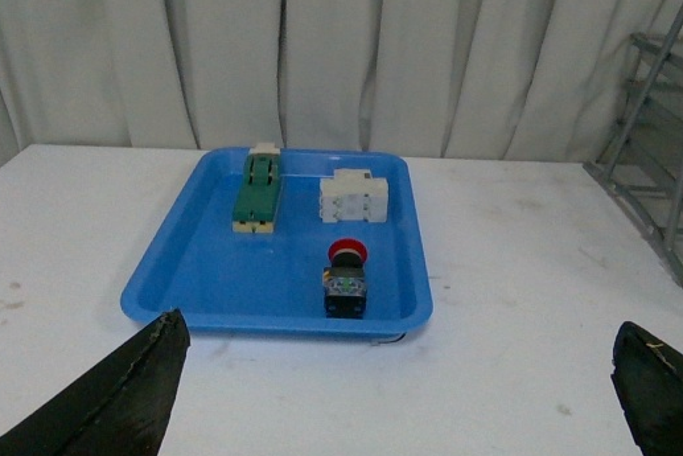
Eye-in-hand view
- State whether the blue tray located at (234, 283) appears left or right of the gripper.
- Left.
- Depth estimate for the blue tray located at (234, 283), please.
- It's roughly 20.0 in from the lens.
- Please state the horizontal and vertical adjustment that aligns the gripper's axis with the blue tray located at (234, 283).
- The gripper should go 4.5 in to the left and 9.8 in down.
